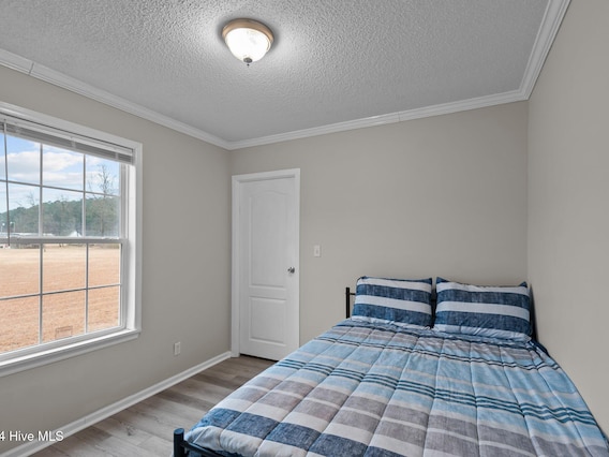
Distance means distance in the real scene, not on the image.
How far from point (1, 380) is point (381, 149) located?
128 inches

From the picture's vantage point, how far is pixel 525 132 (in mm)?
2549

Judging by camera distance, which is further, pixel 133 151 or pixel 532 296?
pixel 133 151

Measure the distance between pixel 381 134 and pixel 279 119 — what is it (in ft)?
3.22

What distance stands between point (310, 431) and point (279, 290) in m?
2.49

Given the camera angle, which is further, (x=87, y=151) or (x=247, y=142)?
(x=247, y=142)

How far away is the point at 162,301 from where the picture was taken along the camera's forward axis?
9.97 feet

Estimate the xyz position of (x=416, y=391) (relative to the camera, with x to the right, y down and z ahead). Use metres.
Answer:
(0.52, 0.75, 1.51)

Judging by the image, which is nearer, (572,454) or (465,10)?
(572,454)

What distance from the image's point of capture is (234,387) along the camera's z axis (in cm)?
300

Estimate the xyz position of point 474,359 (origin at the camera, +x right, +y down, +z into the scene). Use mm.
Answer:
(980, 756, 1873)

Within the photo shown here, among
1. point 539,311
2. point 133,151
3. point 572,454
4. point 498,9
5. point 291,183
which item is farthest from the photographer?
point 291,183

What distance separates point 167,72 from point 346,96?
4.36 feet

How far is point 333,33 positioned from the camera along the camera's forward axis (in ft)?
6.01

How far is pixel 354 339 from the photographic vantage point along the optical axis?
2253 millimetres

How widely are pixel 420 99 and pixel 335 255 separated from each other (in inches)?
63.5

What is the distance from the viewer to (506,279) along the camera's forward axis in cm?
259

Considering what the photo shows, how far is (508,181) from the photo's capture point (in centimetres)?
259

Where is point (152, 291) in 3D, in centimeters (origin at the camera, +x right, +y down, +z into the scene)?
(-136, 56, 295)

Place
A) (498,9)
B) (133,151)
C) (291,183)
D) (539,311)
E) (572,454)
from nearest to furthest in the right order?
(572,454)
(498,9)
(539,311)
(133,151)
(291,183)

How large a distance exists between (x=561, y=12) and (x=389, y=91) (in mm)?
1128

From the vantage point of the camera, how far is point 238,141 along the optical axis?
382cm

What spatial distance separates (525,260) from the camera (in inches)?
100
